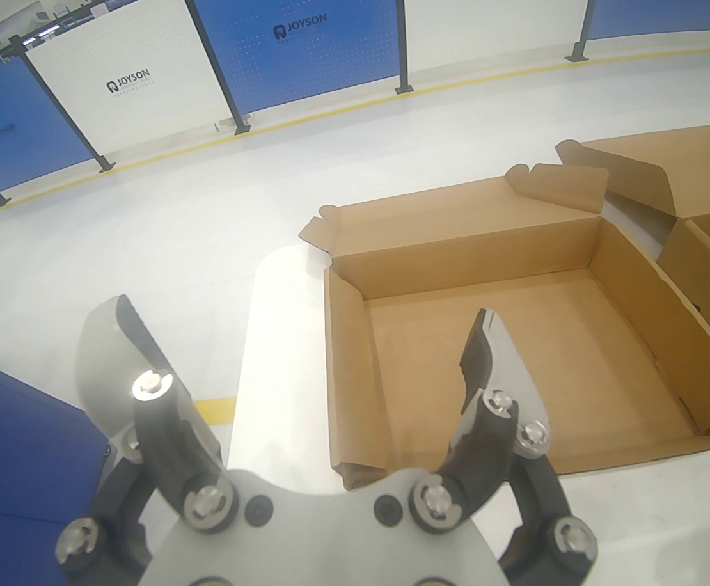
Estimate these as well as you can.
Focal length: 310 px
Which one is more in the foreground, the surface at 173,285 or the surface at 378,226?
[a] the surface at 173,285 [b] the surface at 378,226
b

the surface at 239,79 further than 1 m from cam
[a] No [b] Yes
b

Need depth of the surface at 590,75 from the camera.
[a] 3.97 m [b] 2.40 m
b

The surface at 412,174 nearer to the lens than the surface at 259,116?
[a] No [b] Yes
b

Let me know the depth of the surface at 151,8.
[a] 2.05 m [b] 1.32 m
a

